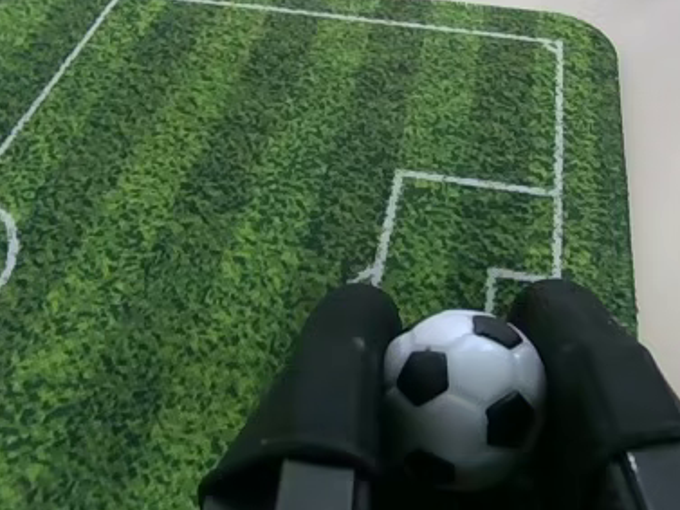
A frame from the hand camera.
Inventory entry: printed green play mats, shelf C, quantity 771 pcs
What's nearer the camera in this picture, the spot at column 581, row 27 or the ball at column 462, row 399? Tell me briefly. -> the ball at column 462, row 399
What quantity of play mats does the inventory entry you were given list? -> 771 pcs
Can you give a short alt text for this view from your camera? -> Gripper around a toy soccer ball above a pitch-patterned mat
Camera-to-spot at column 363, row 269 range? Tell me briefly. -> Approximately 11.9 cm.
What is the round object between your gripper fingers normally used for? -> Playing soccer, or toy soccer
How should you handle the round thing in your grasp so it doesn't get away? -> Grip gently but firmly; it can roll
